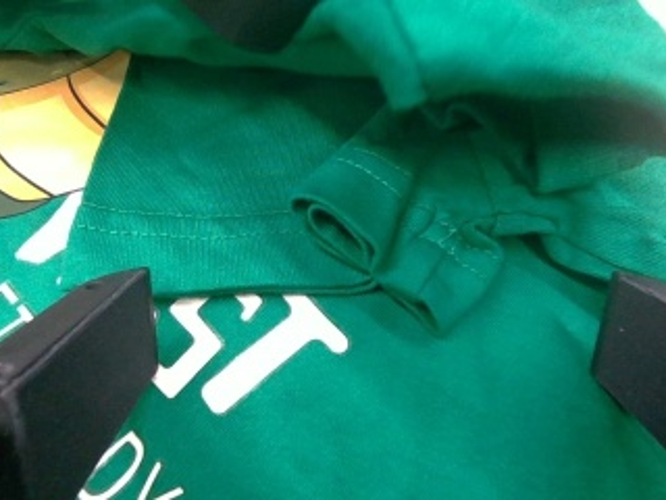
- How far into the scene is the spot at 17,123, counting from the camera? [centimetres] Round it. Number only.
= 12
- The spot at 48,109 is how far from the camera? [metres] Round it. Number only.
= 0.13
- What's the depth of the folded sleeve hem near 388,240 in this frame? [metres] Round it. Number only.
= 0.10
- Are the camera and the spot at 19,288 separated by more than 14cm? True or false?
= false
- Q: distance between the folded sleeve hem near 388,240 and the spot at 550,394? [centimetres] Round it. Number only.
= 5
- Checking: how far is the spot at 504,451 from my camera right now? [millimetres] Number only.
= 87
